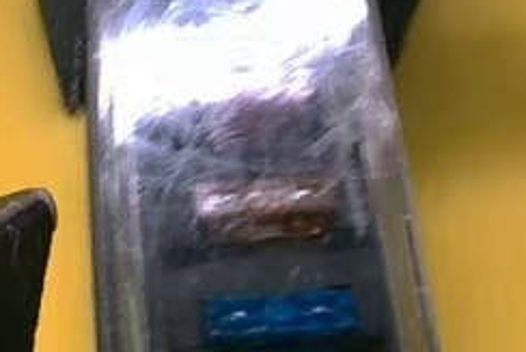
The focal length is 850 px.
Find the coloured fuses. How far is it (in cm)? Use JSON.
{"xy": [270, 318], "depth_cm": 11.3}
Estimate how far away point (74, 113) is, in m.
0.160
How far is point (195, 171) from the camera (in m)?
0.120
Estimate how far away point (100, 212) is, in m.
0.120
